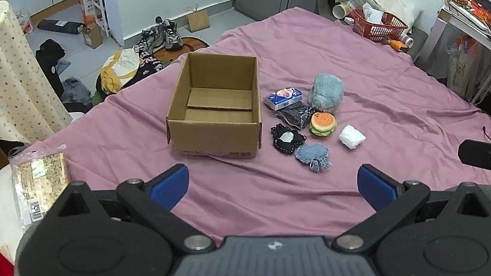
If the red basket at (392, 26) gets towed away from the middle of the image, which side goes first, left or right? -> Right.
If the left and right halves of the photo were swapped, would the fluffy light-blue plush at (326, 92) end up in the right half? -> No.
